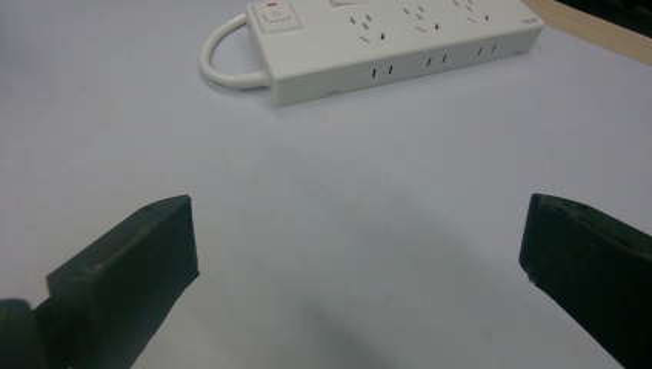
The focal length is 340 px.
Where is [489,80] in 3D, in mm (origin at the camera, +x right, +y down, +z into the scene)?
(124, -78, 250)

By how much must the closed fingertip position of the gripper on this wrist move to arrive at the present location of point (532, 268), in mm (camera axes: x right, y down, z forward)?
(46, 16, -25)

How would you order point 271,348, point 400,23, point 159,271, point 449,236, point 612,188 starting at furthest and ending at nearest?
point 400,23, point 612,188, point 449,236, point 271,348, point 159,271

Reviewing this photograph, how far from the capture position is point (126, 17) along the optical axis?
0.269 meters

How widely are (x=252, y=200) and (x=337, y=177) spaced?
0.166ft

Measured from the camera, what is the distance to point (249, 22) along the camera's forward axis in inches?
9.28

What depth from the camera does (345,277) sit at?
0.546ft

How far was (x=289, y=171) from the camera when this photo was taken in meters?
0.198

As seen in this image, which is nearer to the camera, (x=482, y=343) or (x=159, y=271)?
(x=159, y=271)

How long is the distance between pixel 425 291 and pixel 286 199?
8.7cm

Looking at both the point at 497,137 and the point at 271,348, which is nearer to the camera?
the point at 271,348

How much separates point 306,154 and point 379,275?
0.084 m

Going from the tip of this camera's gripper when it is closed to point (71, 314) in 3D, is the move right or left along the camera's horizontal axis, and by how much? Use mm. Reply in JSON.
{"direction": "left", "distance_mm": 51}

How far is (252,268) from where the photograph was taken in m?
0.166

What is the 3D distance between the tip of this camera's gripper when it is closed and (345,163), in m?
0.093

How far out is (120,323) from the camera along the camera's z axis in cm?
6.3

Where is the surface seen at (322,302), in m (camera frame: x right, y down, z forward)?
(-0.002, 0.056, 0.159)

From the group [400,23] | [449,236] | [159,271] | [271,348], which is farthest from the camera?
[400,23]

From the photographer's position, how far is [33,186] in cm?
18.4

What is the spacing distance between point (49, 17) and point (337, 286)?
12.06 inches

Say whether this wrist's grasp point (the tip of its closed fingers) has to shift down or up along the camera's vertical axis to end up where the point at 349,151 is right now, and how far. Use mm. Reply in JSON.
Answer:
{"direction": "up", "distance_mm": 27}

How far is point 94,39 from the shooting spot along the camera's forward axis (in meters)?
0.253

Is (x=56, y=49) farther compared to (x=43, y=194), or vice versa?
(x=56, y=49)

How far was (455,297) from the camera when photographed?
0.164 meters

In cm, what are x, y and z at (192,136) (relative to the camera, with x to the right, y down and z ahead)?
(-8.3, -3.0, 20.9)

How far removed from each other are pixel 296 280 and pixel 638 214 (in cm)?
20.3

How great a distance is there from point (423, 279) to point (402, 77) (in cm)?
14.5
